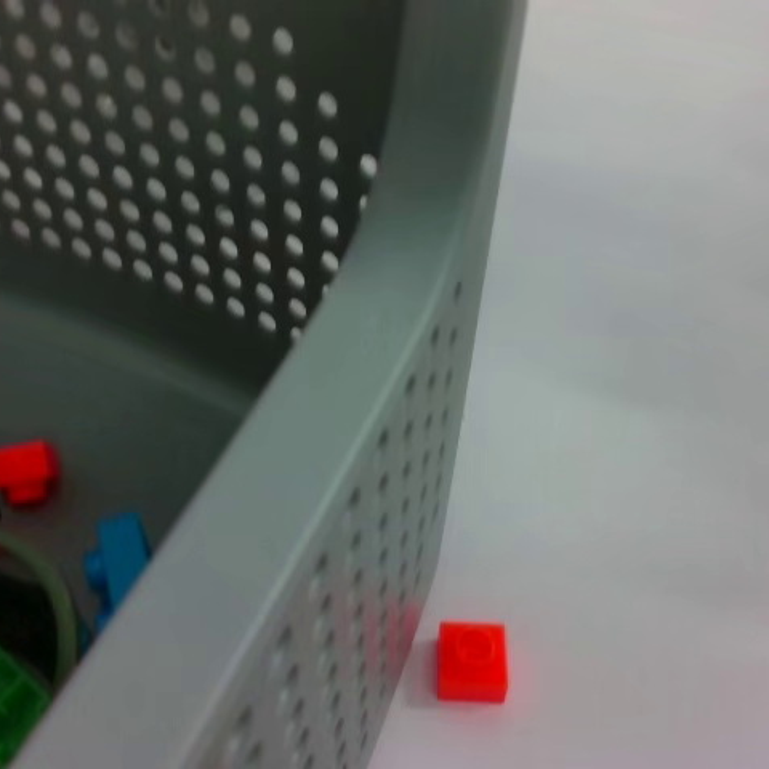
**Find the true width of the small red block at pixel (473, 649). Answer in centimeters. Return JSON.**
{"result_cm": 1.6}

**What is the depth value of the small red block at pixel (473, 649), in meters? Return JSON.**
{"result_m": 0.230}

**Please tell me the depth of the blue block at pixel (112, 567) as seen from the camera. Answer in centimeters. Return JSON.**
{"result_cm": 23.3}

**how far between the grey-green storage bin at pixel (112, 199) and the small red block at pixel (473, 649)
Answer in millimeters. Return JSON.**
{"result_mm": 147}

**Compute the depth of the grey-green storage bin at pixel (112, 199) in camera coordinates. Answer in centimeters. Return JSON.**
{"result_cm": 25.9}

